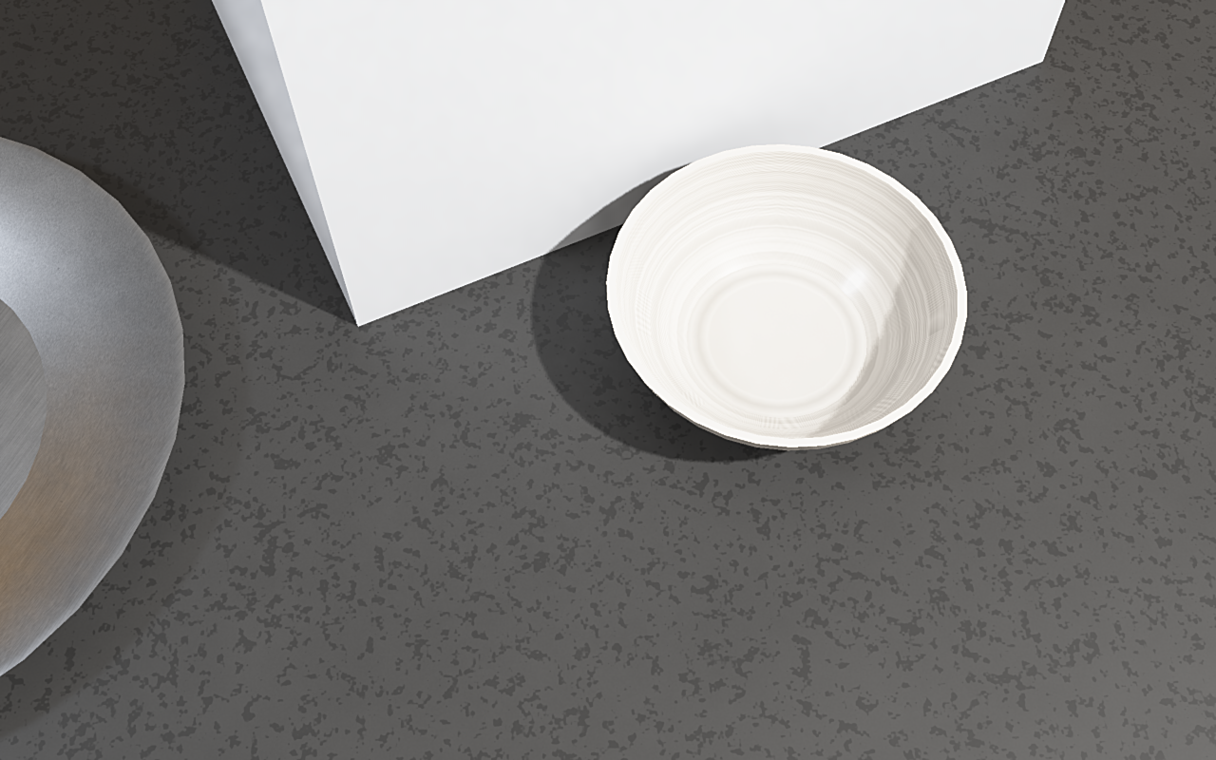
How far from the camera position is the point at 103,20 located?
2.043ft

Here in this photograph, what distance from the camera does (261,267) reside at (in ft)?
1.839

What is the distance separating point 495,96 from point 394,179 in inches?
1.73

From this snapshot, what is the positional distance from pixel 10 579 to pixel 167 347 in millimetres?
94

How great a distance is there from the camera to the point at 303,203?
573 millimetres

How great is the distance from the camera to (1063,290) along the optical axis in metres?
0.553

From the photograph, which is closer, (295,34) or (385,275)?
(295,34)

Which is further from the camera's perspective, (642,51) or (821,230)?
(821,230)

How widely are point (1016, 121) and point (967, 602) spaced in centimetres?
20.9

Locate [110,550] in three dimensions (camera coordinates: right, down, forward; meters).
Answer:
(-0.163, 0.056, 0.483)

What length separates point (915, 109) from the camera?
1.952 feet

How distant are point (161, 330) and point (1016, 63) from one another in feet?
1.152

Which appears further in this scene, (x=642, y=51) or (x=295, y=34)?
(x=642, y=51)

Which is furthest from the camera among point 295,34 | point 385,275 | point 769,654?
point 385,275

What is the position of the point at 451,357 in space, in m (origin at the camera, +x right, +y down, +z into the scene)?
(-0.057, -0.008, 0.541)

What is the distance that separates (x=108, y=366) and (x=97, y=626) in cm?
9.4

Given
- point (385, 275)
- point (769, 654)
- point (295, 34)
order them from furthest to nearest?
point (385, 275)
point (769, 654)
point (295, 34)

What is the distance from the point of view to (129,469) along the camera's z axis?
50.0 cm

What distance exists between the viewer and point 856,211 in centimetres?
54.2

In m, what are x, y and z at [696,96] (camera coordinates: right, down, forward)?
(0.031, -0.101, 0.523)

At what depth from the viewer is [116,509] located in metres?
0.492

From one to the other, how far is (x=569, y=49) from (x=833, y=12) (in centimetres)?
10.5

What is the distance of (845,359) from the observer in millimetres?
534
